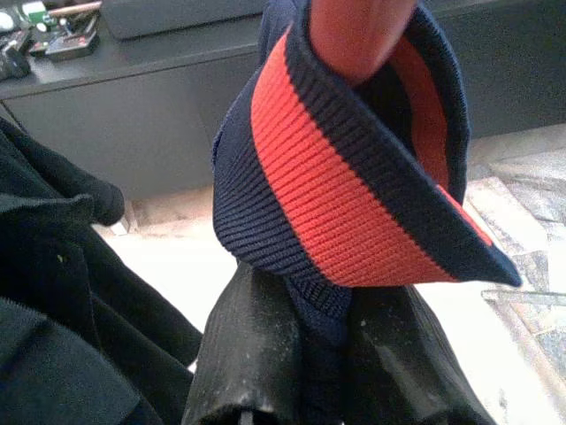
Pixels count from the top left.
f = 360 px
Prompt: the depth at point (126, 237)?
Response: About 1082mm.

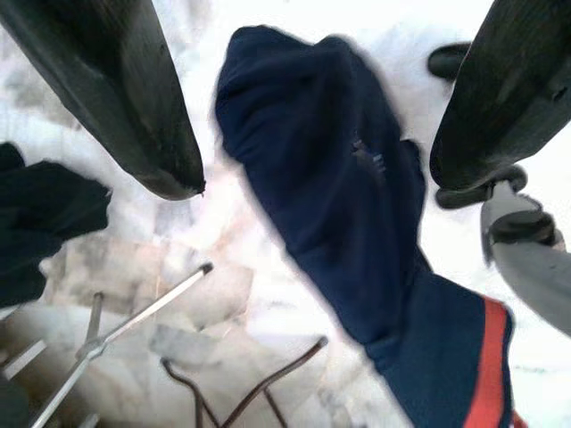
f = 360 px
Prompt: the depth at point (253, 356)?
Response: About 1126mm.

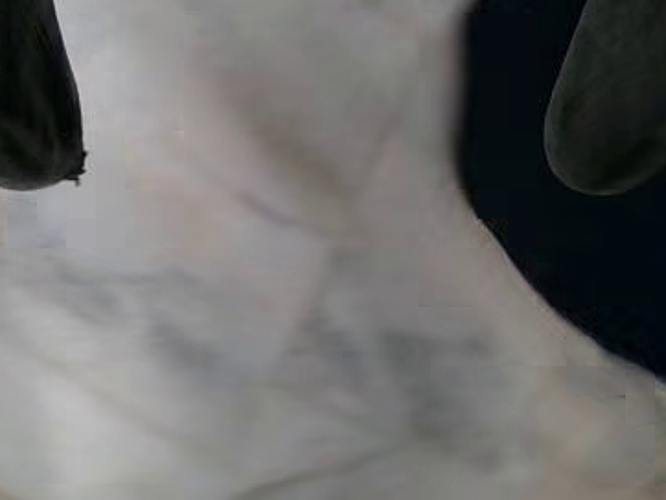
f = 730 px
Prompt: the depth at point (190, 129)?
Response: About 575mm.

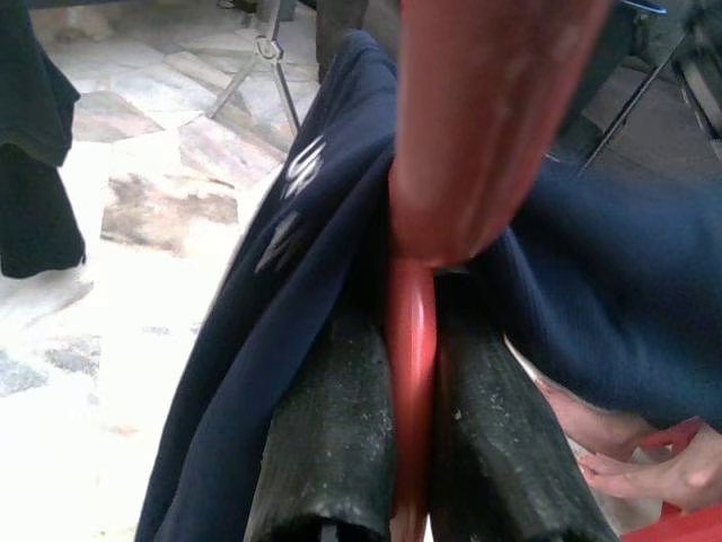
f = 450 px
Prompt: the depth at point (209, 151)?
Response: About 1264mm.

